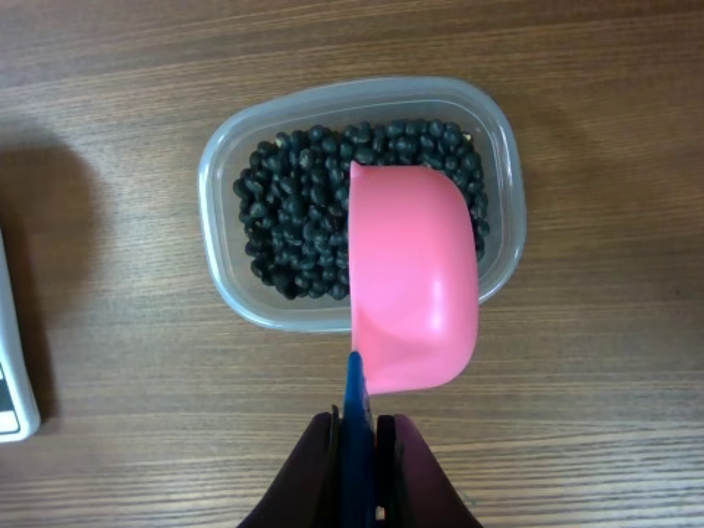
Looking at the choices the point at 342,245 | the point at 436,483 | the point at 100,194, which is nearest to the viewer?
the point at 436,483

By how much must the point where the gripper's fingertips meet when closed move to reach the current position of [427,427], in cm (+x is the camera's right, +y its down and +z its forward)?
(4.8, 7.4, 21.9)

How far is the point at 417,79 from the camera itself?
0.749 ft

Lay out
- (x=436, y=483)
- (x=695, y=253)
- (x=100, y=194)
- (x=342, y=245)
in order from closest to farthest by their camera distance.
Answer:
1. (x=436, y=483)
2. (x=342, y=245)
3. (x=695, y=253)
4. (x=100, y=194)

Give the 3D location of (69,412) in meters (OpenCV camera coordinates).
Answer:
(-0.203, 0.107, 0.346)

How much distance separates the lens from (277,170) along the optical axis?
258 mm

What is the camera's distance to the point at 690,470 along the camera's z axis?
0.970 ft

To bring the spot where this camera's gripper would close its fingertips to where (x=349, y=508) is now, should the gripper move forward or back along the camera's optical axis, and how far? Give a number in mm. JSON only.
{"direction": "back", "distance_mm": 20}

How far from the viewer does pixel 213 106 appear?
31.6 centimetres

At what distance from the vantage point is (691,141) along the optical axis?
28.1 centimetres

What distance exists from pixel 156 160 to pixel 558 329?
0.942ft

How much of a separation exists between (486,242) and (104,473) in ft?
1.026

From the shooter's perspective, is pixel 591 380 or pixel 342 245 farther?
pixel 591 380

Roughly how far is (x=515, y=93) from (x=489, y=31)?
0.136ft

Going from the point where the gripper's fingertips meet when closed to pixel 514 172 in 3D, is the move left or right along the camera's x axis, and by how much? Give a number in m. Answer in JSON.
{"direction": "right", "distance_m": 0.076}

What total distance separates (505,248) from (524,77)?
126 mm

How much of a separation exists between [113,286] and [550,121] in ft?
1.019

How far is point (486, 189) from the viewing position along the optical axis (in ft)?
0.838

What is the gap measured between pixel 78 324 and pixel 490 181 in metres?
0.295

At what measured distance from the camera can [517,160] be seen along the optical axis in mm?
227

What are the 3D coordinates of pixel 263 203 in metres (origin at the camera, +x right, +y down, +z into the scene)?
(-0.048, -0.033, 0.261)

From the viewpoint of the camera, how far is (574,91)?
0.944 ft

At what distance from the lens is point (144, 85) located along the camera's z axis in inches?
12.63

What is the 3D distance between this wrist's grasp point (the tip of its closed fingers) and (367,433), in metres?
0.010

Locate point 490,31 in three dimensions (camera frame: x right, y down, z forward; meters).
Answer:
(0.086, -0.144, 0.291)

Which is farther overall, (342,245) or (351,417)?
(342,245)
